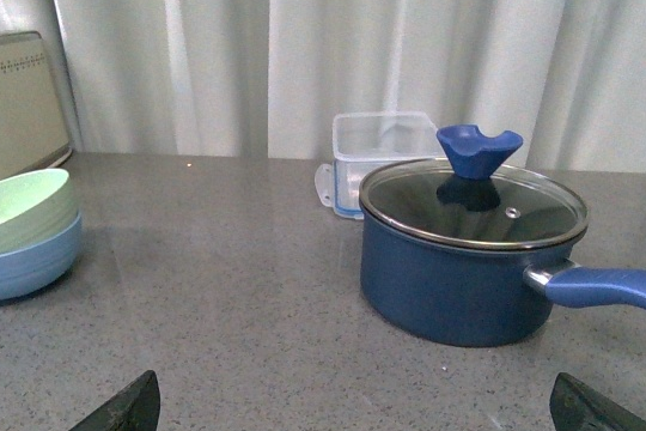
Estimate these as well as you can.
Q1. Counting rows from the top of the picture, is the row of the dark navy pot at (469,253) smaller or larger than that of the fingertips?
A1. The row number is smaller for the dark navy pot at (469,253).

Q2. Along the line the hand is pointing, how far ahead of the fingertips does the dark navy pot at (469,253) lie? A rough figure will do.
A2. 19 centimetres ahead.

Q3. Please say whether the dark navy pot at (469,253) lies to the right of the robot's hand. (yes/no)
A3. yes

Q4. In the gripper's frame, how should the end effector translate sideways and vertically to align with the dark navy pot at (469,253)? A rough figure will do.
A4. Move 9 centimetres to the right and 7 centimetres down.

